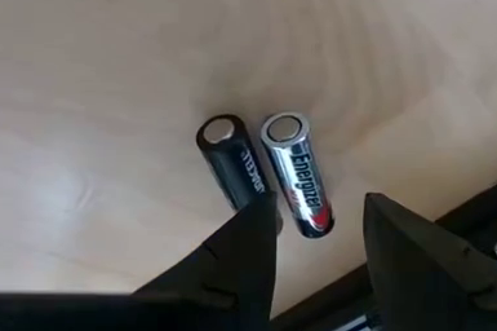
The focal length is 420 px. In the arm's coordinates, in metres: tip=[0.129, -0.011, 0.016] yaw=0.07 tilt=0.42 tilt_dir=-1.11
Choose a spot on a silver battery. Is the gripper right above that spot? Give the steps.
Silver battery: at (297, 172)
Spot straight below the gripper: (314, 165)
Gap right in the image ≈ -0.005 m
Gap up in the image ≈ -0.002 m
Image right, in the arm's axes = (cos(yaw), sin(yaw)) = (cos(0.07), sin(0.07)) = (0.998, 0.070)
Image up, in the arm's axes = (-sin(yaw), cos(yaw)) = (-0.070, 0.998)
Move = gap right × image right + gap up × image up = -0.005 × (0.998, 0.070) + (-0.002) × (-0.070, 0.998) = (-0.005, -0.002) m
Target = tip + move = (0.129, -0.011) + (-0.005, -0.002) = (0.124, -0.013) m
Length of the move = √((-0.005)² + (-0.002)²) = 0.005 m
Lined up (within 0.02 m)? 0.005 < 0.02, so yes
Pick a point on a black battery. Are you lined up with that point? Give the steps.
Black battery: at (238, 168)
Spot straight below the gripper: (314, 165)
Gap right in the image ≈ -0.022 m
Gap up in the image ≈ 0.005 m
Image right, in the arm's axes = (cos(yaw), sin(yaw)) = (cos(0.07), sin(0.07)) = (0.998, 0.070)
Image up, in the arm's axes = (-sin(yaw), cos(yaw)) = (-0.070, 0.998)
Move = gap right × image right + gap up × image up = -0.022 × (0.998, 0.070) + 0.005 × (-0.070, 0.998) = (-0.022, 0.003) m
Target = tip + move = (0.129, -0.011) + (-0.022, 0.003) = (0.107, -0.008) m
Length of the move = √((-0.022)² + 0.003²) = 0.022 m
Lined up (within 0.02 m)? 0.022 ≥ 0.02, so no
